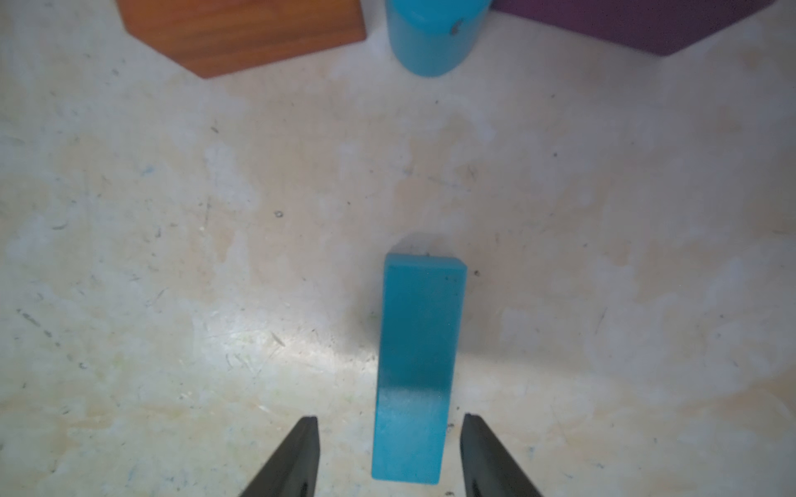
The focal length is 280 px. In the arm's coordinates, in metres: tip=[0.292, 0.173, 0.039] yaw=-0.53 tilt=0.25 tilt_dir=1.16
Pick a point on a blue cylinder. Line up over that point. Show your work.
Blue cylinder: pixel (424, 19)
Spot straight below the gripper: (395, 413)
Gap right in the image ≈ 0.006 m
Gap up in the image ≈ 0.108 m
Image right, in the arm's axes = (cos(yaw), sin(yaw)) = (cos(-0.53), sin(-0.53)) = (0.863, -0.506)
Image up, in the arm's axes = (-sin(yaw), cos(yaw)) = (0.506, 0.863)
Move = gap right × image right + gap up × image up = 0.006 × (0.863, -0.506) + 0.108 × (0.506, 0.863) = (0.060, 0.090) m
New position = tip + move = (0.292, 0.173) + (0.060, 0.090) = (0.352, 0.263) m
Distance to move = √(0.060² + 0.090²) = 0.108 m
Lined up already (within 0.02 m)? 0.108 ≥ 0.02, so no
